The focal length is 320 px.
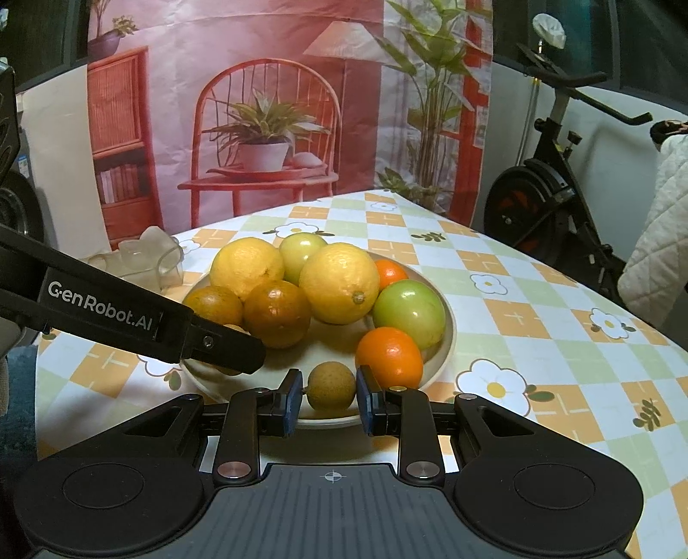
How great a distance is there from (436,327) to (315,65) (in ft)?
2.731

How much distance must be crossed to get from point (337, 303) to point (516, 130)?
153.9cm

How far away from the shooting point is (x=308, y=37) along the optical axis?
0.642 meters

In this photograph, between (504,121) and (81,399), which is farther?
(504,121)

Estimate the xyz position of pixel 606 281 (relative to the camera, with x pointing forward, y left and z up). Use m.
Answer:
(0.683, -0.807, 0.062)

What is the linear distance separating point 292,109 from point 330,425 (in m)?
0.864

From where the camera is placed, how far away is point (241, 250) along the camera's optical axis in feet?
0.738

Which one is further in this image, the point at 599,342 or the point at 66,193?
the point at 66,193

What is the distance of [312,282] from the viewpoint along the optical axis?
20.5 cm

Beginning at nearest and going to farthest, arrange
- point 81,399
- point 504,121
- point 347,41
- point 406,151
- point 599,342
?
point 81,399 → point 599,342 → point 347,41 → point 406,151 → point 504,121

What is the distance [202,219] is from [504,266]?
826 millimetres

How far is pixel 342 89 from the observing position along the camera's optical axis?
749mm

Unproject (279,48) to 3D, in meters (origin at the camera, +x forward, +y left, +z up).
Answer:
(0.648, 0.138, 0.673)

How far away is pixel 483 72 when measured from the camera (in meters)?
0.750

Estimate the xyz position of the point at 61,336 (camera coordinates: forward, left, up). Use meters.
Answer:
(0.212, 0.243, -0.031)

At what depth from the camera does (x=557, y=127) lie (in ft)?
2.622

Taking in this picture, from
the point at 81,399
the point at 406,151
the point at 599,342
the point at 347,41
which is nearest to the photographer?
the point at 81,399

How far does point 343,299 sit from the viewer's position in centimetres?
19.7

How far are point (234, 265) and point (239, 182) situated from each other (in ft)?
2.418

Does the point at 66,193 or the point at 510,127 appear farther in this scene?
the point at 510,127

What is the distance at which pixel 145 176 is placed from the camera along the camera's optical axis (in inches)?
29.61

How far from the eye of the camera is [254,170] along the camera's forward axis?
33.11 inches

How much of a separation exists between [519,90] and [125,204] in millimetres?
1667
